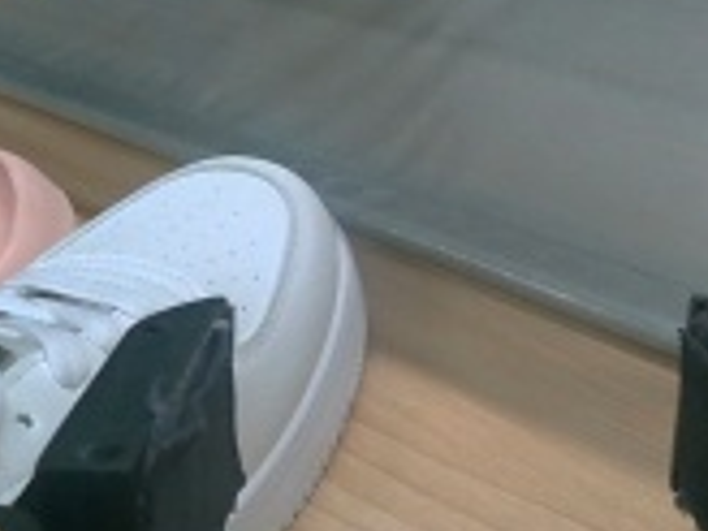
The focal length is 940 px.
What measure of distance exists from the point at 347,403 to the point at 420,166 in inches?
4.91

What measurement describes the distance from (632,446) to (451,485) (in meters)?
0.052

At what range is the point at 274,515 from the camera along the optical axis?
0.799ft

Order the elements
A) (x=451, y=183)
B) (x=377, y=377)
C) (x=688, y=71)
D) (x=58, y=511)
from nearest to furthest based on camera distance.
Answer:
(x=58, y=511) → (x=377, y=377) → (x=451, y=183) → (x=688, y=71)

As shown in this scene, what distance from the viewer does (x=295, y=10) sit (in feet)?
1.561

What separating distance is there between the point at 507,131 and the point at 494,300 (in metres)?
0.095

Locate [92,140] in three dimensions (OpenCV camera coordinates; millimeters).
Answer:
(-112, -54, 410)

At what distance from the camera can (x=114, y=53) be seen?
0.464 m

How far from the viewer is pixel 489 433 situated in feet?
0.879

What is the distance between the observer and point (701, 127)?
36.3 cm

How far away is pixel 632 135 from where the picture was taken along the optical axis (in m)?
0.364

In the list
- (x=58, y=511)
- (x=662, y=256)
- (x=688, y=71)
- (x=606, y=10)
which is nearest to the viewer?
(x=58, y=511)

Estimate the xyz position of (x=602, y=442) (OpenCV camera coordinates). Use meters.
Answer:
(0.070, 0.050, 0.261)

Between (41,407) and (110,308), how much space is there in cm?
4.1

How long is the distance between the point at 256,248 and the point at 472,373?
0.263 feet

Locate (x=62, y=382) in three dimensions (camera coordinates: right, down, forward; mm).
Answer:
(-58, 23, 187)

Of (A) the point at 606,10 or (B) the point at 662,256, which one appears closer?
(B) the point at 662,256

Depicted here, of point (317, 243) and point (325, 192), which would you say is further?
point (325, 192)

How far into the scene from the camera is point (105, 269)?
9.36 inches

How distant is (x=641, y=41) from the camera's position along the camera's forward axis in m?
0.416

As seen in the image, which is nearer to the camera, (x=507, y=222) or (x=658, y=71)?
(x=507, y=222)

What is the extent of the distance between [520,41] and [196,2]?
0.568 feet

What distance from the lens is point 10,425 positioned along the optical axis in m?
0.172
